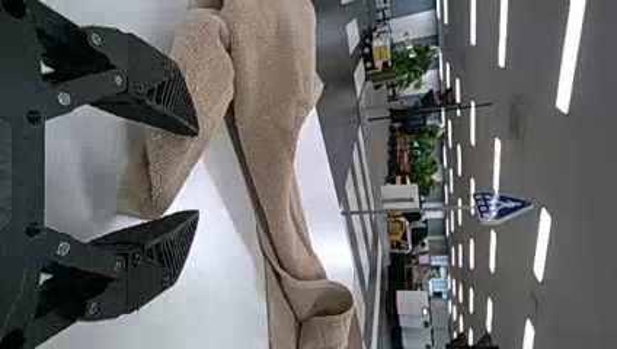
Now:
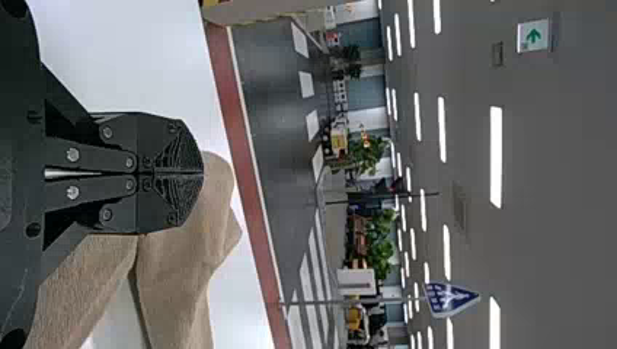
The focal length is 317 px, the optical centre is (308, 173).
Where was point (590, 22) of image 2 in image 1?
out of view
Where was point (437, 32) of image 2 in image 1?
out of view
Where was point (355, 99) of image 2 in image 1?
[399, 3]
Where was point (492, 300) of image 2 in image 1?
[543, 210]
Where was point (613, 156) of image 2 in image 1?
out of view
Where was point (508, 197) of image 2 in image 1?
[579, 101]
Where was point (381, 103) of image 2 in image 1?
[430, 6]
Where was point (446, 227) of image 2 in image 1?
[497, 140]
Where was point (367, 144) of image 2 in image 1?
[413, 54]
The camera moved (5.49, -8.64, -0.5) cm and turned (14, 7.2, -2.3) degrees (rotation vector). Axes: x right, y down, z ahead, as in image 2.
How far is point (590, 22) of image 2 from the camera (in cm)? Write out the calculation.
In image 1: out of view, so can't triangulate
Depth by eye ≈ 215.1 cm
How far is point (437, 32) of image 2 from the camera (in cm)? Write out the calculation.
In image 1: out of view, so can't triangulate
Depth by eye ≈ 582.4 cm
